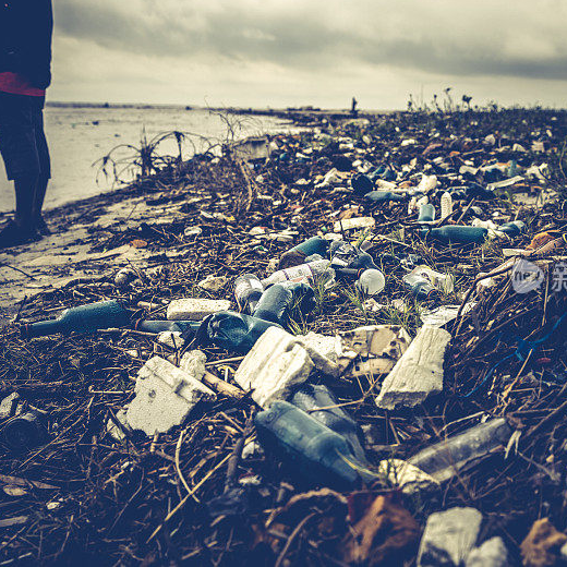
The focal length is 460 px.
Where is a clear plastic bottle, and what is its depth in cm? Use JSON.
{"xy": [461, 449], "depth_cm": 91.5}
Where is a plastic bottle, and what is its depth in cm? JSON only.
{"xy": [308, 446], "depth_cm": 86.7}
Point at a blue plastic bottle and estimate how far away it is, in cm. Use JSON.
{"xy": [81, 320], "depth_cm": 145.9}
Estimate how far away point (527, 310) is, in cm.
114.1
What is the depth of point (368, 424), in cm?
99.6
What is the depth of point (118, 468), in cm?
98.3
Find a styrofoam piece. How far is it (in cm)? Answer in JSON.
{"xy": [164, 397], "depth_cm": 107.7}
